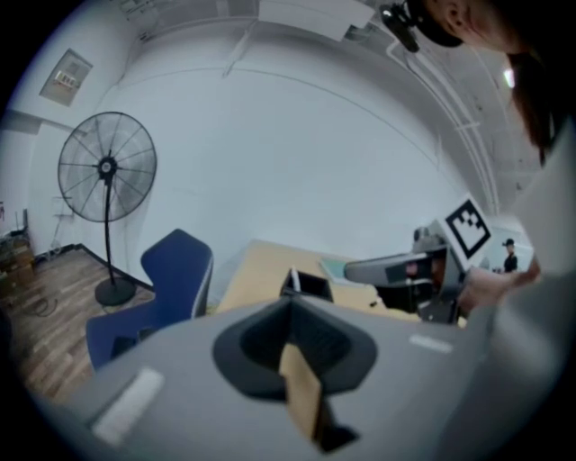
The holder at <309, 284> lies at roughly 27.9 centimeters from the camera.
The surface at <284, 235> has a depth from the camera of 97.6 centimeters.
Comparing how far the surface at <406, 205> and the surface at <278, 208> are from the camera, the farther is the surface at <406, 205>.
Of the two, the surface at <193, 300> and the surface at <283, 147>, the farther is the surface at <283, 147>.
